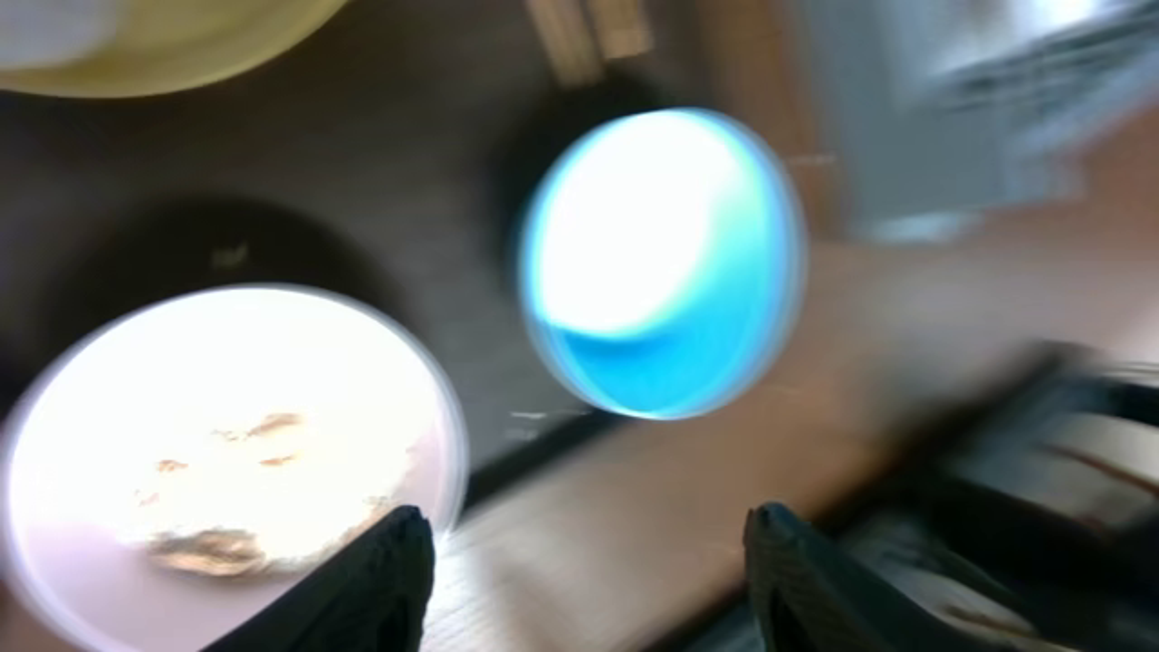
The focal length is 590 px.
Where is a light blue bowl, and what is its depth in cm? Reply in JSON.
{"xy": [661, 247], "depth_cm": 27.1}
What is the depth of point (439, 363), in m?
0.24
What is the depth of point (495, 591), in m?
0.26
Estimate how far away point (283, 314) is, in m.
0.20
